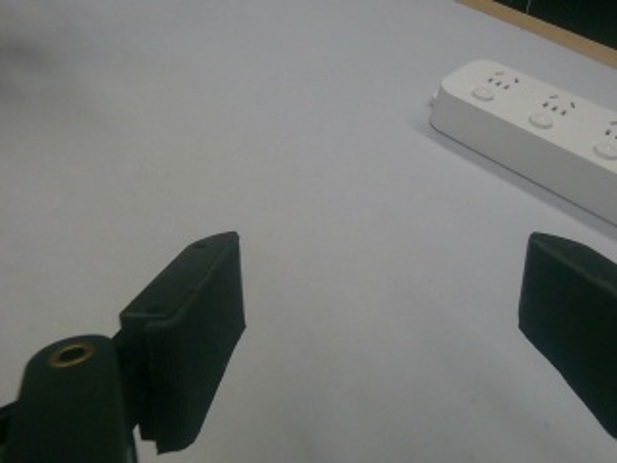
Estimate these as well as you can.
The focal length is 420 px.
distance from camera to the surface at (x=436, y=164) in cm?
27.1
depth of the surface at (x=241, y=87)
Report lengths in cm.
32.6
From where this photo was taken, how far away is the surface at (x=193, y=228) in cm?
22.7
